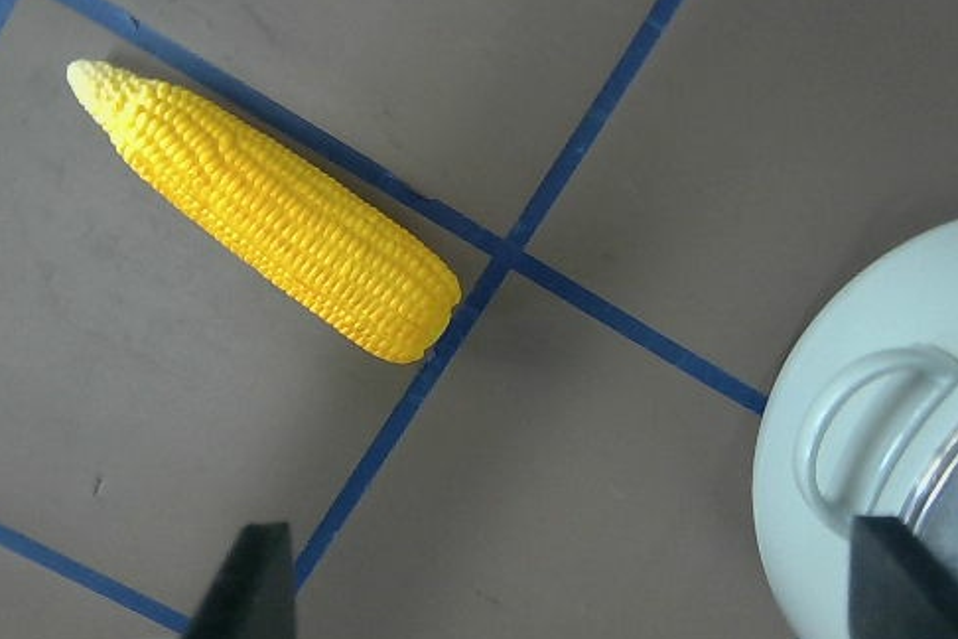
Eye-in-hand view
the yellow corn near [343, 259] range from camera: 36.6 centimeters
the yellow corn near [343, 259] measured width: 4.5 centimeters
the yellow corn near [343, 259] tip-to-tip length: 18.2 centimeters
